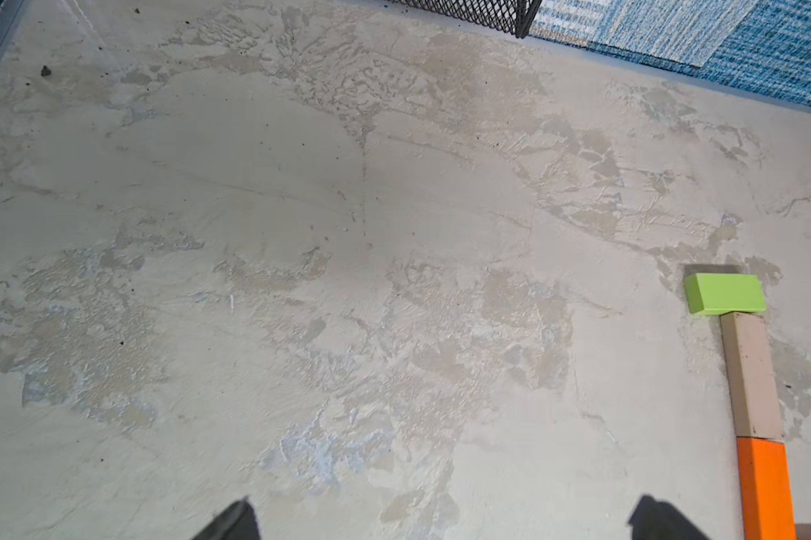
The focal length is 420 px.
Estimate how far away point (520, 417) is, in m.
0.288
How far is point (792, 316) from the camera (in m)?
0.365
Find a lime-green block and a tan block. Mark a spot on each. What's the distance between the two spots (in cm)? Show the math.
Lime-green block: pixel (719, 291), depth ≈ 33.8 cm
Tan block: pixel (744, 331), depth ≈ 33.4 cm
Difference across the image ≈ 3.4 cm
Depth difference = 33.8 − 33.4 = 0.4 cm
Total distance = √(difference across the image² + depth difference²) = √(3.4² + 0.4²) = 3.4 cm
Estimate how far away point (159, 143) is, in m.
0.291
